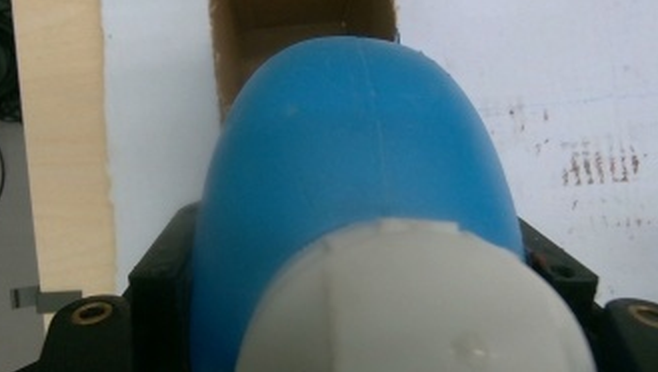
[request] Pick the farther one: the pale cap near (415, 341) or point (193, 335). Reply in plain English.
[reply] I think point (193, 335).
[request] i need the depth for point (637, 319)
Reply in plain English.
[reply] Close to 7.9 centimeters.
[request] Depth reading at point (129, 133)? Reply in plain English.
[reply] It's about 37.2 centimeters away.
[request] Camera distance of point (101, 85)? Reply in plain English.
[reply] 37.8 centimeters or so.
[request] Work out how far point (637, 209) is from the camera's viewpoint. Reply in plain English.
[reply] About 42.1 centimeters.
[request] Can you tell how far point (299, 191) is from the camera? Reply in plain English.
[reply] 7.9 centimeters.
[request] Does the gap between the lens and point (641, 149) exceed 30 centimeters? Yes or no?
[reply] yes
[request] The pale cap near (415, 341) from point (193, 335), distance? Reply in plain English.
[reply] Roughly 4.7 centimeters in a straight line.
